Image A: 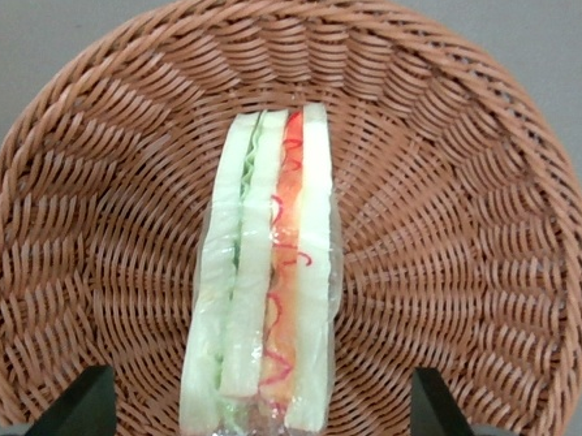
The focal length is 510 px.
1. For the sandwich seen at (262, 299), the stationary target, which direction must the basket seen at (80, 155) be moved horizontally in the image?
right
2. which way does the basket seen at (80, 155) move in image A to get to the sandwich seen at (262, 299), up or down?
down
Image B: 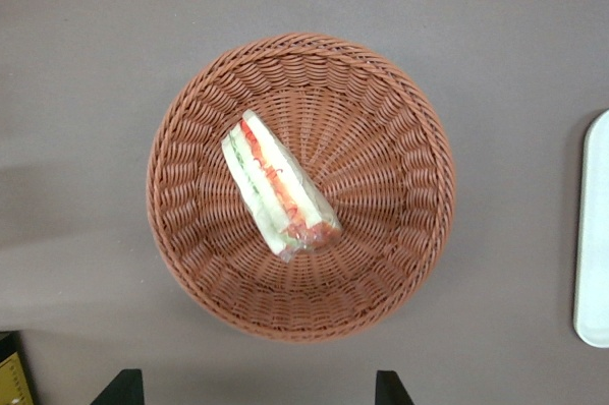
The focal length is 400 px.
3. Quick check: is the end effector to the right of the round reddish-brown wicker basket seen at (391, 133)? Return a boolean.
False
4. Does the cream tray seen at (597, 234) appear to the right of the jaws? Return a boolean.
True
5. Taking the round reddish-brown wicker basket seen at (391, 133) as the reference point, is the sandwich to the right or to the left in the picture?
left
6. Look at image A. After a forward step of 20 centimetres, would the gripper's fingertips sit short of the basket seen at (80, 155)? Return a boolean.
False
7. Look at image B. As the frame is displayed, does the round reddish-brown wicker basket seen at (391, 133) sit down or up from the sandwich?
up
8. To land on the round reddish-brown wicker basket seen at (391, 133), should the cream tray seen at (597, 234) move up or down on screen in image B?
up
